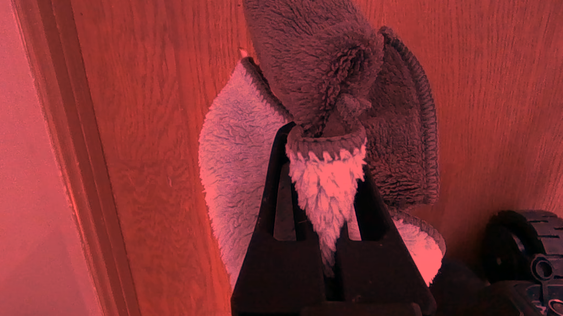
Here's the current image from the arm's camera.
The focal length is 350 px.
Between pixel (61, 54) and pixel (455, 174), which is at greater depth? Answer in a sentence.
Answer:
Comparing pixel (61, 54) with pixel (455, 174), the object at greater depth is pixel (455, 174).
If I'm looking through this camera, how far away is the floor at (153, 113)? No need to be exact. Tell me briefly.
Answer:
The depth of the floor at (153, 113) is 47 cm.
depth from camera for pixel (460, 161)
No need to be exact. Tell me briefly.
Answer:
The depth of pixel (460, 161) is 50 cm.
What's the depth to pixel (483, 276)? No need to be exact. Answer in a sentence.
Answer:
In this image, the depth of pixel (483, 276) is roughly 54 cm.
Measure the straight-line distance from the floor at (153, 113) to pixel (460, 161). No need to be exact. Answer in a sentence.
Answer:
Measured point to point, the floor at (153, 113) and pixel (460, 161) are 43 cm apart.
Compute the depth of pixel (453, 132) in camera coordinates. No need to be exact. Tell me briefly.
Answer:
Pixel (453, 132) is at a depth of 48 cm.
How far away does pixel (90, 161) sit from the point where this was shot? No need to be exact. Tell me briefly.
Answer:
From the lens, pixel (90, 161) is about 46 cm away.
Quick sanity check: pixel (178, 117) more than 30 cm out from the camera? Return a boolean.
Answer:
True
